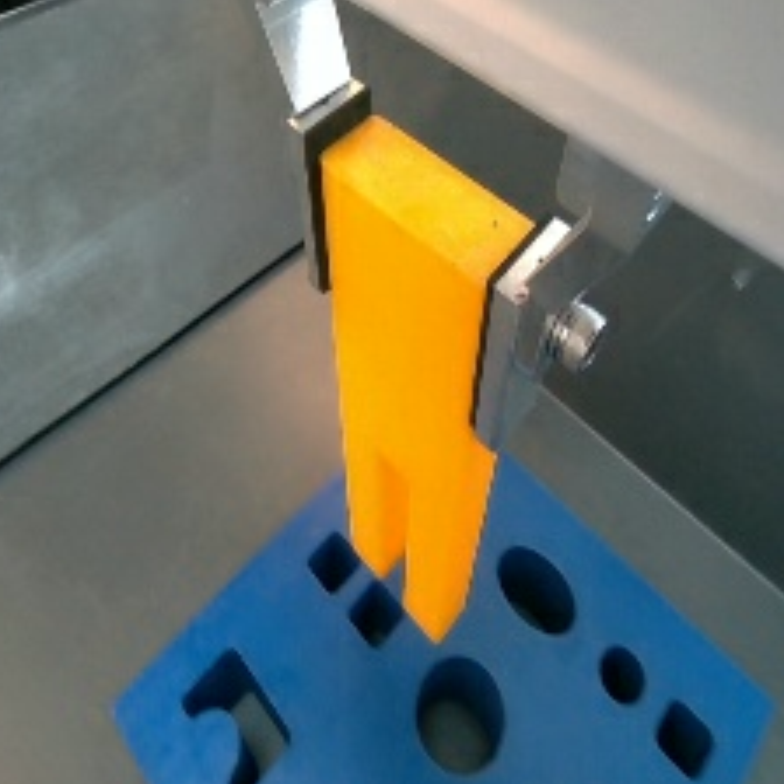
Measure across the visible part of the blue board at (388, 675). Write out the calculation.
Real size ≈ 29.4 cm
Edge pixels: (141, 675), (743, 675)
Size in the image = 743 - 141 = 602 px
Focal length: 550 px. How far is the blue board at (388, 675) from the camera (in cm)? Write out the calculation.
Distance from the camera = focal length * real size / size in the image = 550 * 29.4 / 602 = 26.9 cm
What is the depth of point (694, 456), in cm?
35.3
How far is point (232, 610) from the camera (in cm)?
28.1
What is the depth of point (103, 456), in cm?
39.1
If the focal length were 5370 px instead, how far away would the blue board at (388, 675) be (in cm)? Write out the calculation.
Distance from the camera = focal length * real size / size in the image = 5370 * 29.4 / 602 = 262.3 cm
